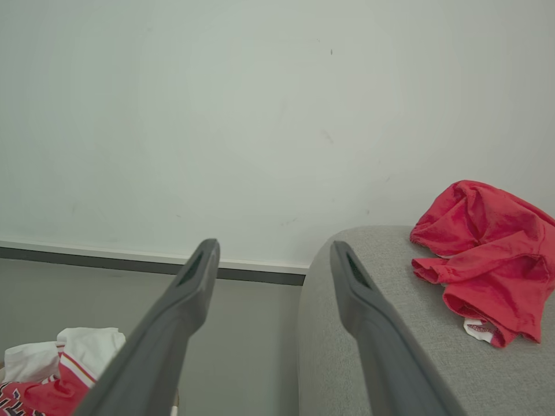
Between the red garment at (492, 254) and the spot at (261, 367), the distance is 49 centimeters.
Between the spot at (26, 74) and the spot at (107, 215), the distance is 35 centimeters.
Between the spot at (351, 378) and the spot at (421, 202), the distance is 55 centimeters.
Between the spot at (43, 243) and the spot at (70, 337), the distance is 55 centimeters.
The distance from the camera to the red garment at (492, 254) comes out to 28 centimeters.
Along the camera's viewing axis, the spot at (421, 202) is 69 centimeters out.
